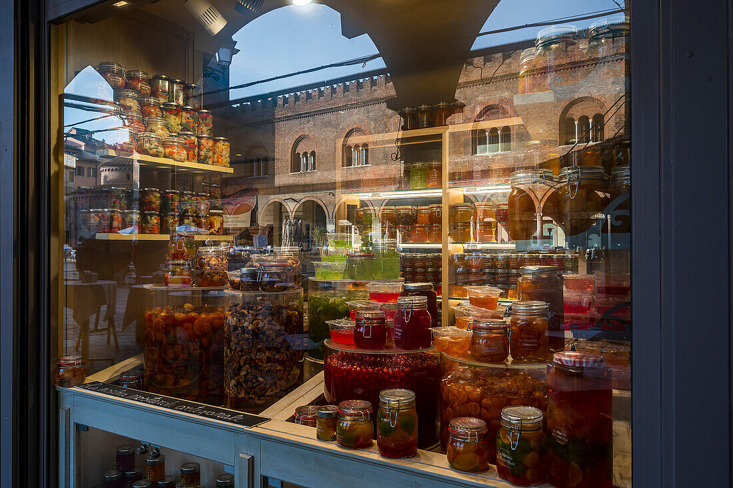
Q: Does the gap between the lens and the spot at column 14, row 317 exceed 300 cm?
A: no
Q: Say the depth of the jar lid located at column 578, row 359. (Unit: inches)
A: 42.6 in
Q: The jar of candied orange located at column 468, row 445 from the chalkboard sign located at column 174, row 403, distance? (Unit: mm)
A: 878 mm
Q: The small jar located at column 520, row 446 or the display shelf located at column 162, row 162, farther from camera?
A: the display shelf
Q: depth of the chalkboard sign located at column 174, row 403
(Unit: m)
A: 1.542 m
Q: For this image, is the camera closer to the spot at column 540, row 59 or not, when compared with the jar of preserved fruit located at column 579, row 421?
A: no
